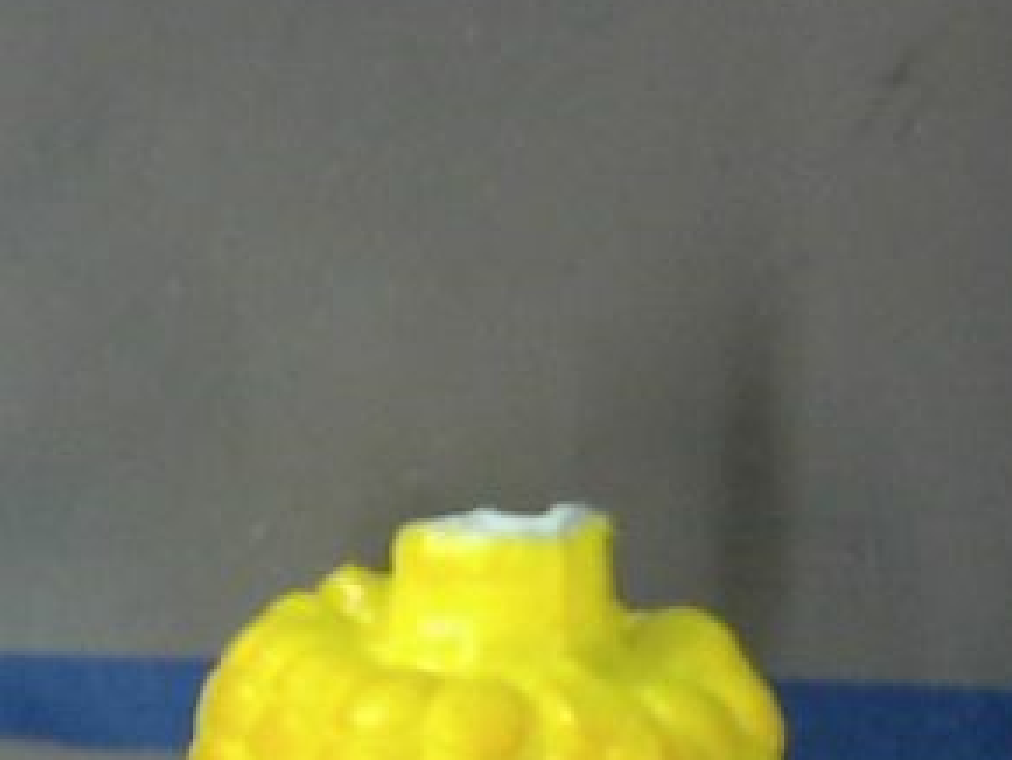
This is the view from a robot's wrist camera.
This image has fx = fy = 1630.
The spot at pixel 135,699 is 0.0 centimetres above the table.
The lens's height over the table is 16.4 centimetres.
